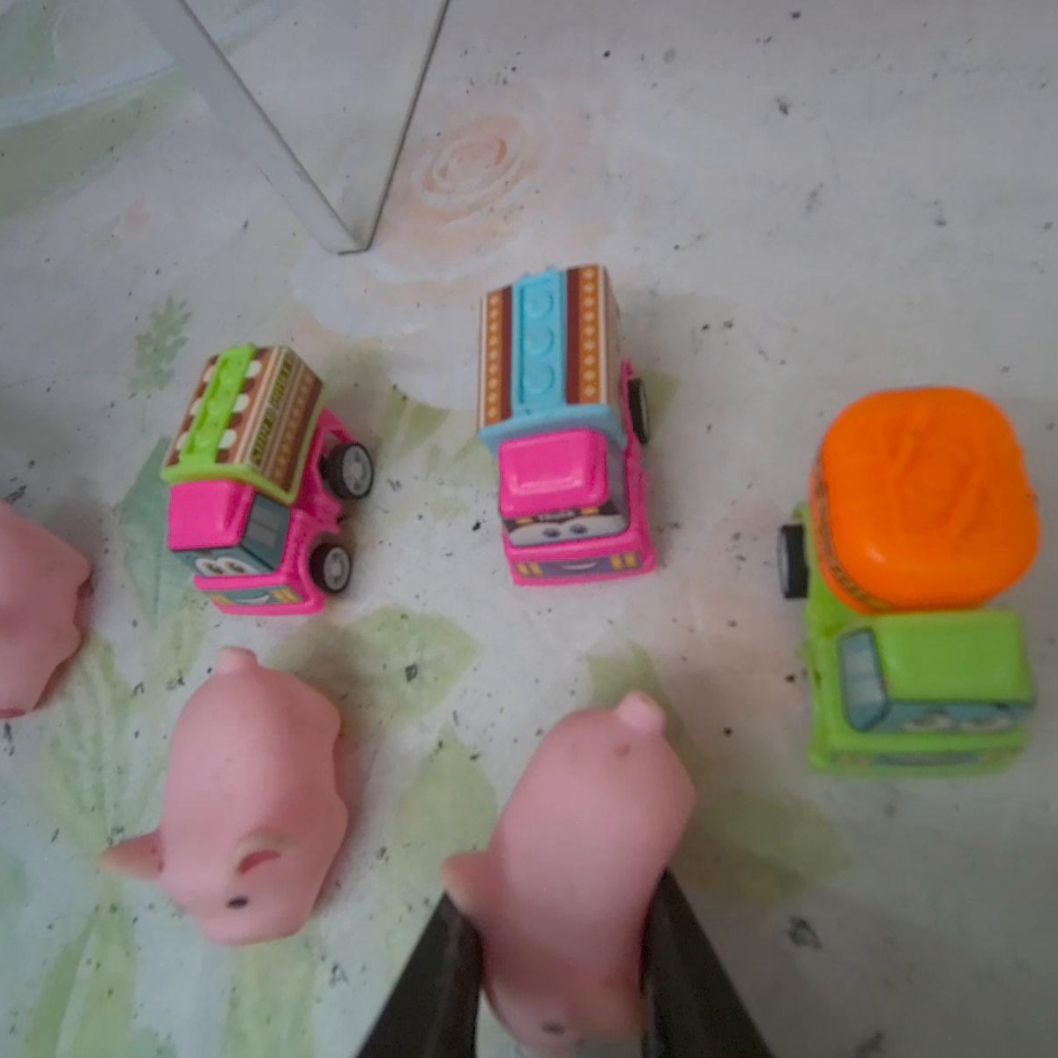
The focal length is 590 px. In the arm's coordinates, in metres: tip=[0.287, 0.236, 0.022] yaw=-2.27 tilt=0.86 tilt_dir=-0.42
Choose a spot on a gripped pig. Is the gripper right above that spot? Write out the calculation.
Gripped pig: pixel (573, 825)
Spot straight below the gripper: (554, 898)
Gap right in the picture ≈ 0.007 m
Gap up in the picture ≈ 0.011 m
Picture right, in the arm's axes = (cos(yaw), sin(yaw)) = (cos(-2.27), sin(-2.27)) = (-0.644, -0.765)
Picture up, in the arm's axes = (-sin(yaw), cos(yaw)) = (0.765, -0.644)
Move = gap right × picture right + gap up × picture up = 0.007 × (-0.644, -0.765) + 0.011 × (0.765, -0.644) = (0.004, -0.012) m
Goal = tip + move = (0.287, 0.236) + (0.004, -0.012) = (0.291, 0.224) m
Length of the move = √(0.004² + (-0.012)²) = 0.013 m
Lined up (within 0.02 m)? 0.013 < 0.02, so yes
